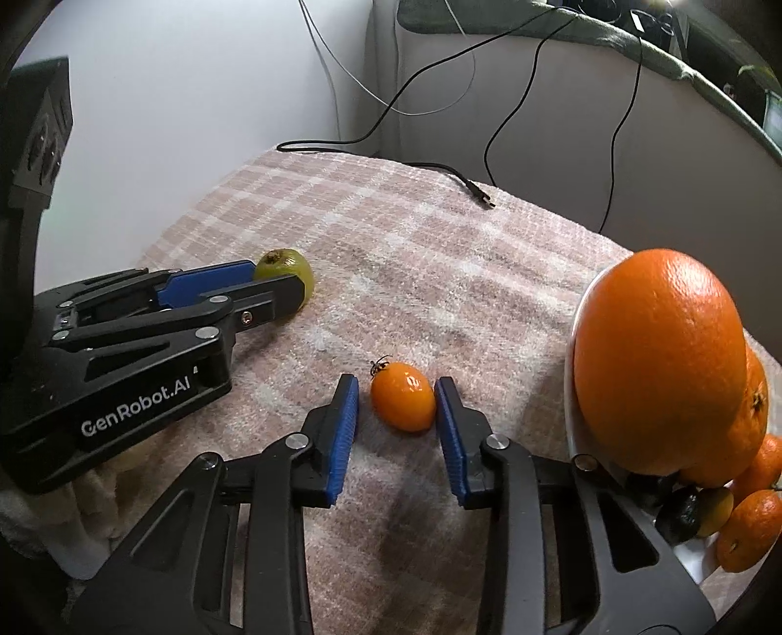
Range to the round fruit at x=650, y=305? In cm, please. 5.7 cm
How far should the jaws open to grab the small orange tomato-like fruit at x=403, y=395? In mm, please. 25 mm
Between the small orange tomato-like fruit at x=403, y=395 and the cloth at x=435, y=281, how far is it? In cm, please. 7.5 cm
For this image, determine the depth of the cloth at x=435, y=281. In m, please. 0.163 m
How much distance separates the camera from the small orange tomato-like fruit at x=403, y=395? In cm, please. 10.8 cm
